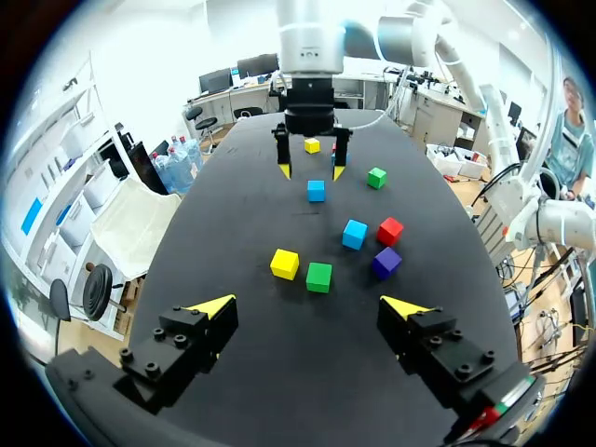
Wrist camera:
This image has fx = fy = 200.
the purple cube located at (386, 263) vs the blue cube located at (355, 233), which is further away The blue cube is the farther one.
